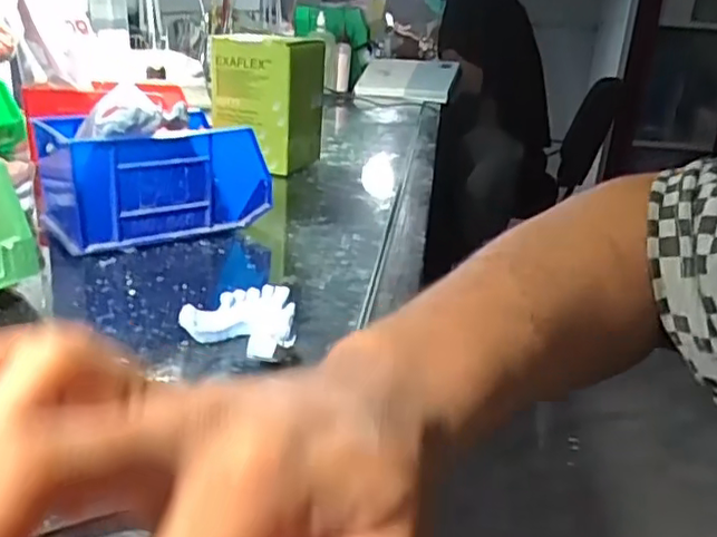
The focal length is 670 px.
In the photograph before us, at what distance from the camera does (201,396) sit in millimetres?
174

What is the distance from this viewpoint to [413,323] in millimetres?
256

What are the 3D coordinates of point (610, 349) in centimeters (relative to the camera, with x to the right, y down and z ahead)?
(11.9, 3.8, 32.9)

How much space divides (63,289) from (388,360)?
0.961 ft

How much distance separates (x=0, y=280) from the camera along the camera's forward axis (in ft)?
1.289

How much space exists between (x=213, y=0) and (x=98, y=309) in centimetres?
138.7

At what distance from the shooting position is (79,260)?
1.585 ft

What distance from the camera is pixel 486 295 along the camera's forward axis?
27.6 cm

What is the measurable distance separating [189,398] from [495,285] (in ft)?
0.498

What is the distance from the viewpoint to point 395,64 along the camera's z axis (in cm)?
157.3

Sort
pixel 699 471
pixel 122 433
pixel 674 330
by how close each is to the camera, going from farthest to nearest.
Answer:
pixel 699 471 > pixel 674 330 > pixel 122 433

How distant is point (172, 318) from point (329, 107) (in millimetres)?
1042

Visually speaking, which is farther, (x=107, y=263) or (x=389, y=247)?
(x=389, y=247)

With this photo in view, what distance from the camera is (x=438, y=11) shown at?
2022 mm

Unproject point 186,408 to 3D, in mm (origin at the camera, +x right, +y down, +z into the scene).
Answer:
(-43, 35, 167)

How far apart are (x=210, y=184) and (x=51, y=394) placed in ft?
1.350

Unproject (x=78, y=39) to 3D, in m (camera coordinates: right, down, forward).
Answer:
(-0.477, -0.391, 1.121)

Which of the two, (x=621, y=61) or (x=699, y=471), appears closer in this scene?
(x=699, y=471)

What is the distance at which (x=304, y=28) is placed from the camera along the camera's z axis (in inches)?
65.16

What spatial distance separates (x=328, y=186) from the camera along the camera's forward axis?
75.5 centimetres

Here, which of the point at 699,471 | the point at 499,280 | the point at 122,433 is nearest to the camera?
the point at 122,433

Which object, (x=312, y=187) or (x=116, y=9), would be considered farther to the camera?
(x=116, y=9)

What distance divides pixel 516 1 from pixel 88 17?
5.725 ft
